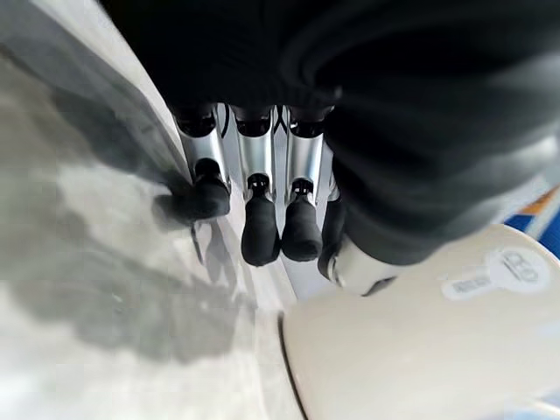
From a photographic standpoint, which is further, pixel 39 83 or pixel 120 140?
pixel 120 140

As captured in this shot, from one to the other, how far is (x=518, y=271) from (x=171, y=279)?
21.6cm

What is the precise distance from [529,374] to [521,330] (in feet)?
0.080

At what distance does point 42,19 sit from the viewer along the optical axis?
0.090m

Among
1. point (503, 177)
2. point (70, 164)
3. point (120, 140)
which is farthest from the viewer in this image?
point (120, 140)

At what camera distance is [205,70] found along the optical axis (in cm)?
6.8

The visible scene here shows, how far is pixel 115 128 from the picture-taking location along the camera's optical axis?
104 mm

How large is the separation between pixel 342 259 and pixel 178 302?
62 mm

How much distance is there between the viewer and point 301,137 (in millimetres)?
129

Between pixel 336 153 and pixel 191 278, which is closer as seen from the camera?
pixel 336 153

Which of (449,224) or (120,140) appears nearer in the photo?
(449,224)

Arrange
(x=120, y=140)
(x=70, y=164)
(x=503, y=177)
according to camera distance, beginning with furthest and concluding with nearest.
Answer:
(x=120, y=140)
(x=70, y=164)
(x=503, y=177)

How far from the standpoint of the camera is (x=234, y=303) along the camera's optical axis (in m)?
0.145

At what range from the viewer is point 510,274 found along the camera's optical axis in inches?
7.29

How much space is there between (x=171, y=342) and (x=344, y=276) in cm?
6.8

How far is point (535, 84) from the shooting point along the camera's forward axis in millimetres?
41

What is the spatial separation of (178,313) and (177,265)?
1.9 centimetres

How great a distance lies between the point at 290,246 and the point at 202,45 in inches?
3.20

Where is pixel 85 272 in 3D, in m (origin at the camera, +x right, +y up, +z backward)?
(-0.046, -0.011, -0.063)

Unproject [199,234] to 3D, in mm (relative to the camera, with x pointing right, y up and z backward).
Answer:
(-44, -5, -137)

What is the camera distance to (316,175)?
0.149 metres

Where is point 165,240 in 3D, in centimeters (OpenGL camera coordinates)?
(-4.5, -0.5, -10.4)

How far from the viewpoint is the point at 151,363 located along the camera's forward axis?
0.071 metres
